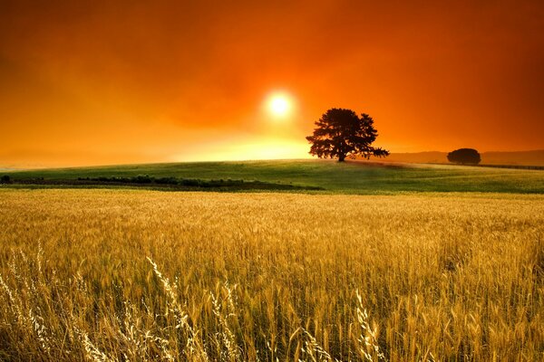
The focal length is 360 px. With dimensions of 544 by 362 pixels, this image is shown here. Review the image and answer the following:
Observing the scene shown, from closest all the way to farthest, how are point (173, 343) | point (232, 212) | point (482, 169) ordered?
1. point (173, 343)
2. point (232, 212)
3. point (482, 169)

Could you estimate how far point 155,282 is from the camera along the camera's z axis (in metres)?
4.41

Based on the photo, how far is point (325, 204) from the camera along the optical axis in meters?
19.2

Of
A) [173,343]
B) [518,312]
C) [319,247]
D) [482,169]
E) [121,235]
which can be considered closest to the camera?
[173,343]

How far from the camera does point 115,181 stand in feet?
166

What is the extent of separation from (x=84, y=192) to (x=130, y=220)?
75.1ft

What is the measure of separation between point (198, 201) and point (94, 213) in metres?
8.09

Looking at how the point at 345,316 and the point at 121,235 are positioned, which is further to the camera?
the point at 121,235

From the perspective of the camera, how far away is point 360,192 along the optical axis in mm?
39375

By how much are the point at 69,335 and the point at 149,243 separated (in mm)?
3916

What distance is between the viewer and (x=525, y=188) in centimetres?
4531

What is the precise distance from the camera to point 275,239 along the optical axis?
6930 millimetres

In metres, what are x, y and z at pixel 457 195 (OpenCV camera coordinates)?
(18.57, 1.50, 35.56)

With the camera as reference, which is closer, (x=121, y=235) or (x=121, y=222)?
(x=121, y=235)

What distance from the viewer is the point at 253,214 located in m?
13.4

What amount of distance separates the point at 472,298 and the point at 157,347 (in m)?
3.31

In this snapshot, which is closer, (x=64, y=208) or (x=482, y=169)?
(x=64, y=208)

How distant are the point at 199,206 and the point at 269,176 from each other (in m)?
45.7

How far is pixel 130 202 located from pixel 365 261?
17.8 m

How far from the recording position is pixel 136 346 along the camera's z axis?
2361 millimetres

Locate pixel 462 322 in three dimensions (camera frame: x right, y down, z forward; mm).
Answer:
(1512, 1124, 2814)

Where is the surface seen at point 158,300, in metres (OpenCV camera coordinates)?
(-1.18, 1.24, 3.68)

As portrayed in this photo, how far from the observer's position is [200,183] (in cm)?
4719
